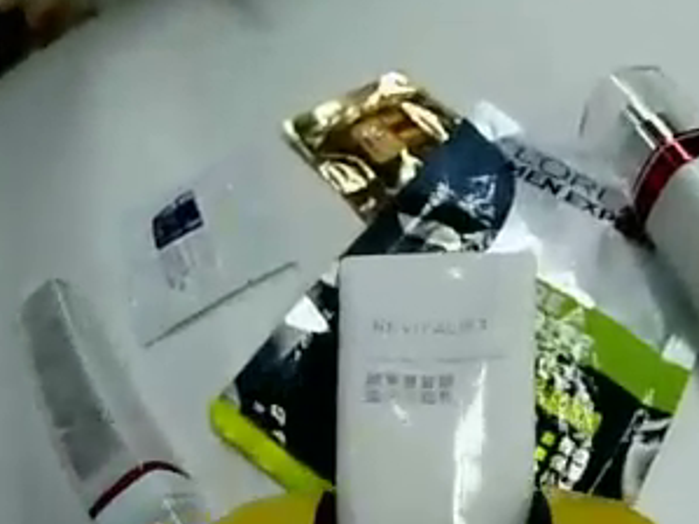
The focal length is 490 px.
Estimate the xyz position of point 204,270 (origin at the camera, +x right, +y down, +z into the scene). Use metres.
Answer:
(-0.054, 0.003, 0.178)

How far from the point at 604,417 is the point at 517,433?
33mm

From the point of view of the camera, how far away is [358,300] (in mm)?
142

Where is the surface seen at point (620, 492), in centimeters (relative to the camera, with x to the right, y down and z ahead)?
(7.3, 6.5, 11.3)

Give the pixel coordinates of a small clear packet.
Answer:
(188,246)

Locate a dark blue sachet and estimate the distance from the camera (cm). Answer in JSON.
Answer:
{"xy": [468, 192], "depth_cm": 17.4}

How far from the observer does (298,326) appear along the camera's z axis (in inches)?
6.15

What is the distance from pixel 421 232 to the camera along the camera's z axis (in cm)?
16.7

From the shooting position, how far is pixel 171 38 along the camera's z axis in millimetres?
286

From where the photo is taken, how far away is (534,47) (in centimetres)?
22.7

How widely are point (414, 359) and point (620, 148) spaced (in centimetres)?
11.0

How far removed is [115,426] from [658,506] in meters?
0.154

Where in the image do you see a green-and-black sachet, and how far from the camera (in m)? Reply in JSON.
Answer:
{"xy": [597, 391], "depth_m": 0.128}

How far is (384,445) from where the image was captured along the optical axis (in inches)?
4.58

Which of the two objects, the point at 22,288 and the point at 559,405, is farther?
the point at 22,288

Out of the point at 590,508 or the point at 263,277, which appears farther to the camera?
the point at 263,277

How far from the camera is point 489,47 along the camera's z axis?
0.230m

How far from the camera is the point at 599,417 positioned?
0.124 m

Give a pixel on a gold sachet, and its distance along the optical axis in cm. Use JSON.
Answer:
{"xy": [363, 134], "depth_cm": 20.0}

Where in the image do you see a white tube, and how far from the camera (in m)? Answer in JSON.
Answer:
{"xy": [428, 508], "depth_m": 0.105}

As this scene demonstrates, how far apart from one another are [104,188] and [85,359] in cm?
10.9

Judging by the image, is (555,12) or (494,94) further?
(555,12)

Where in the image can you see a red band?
[679, 155]
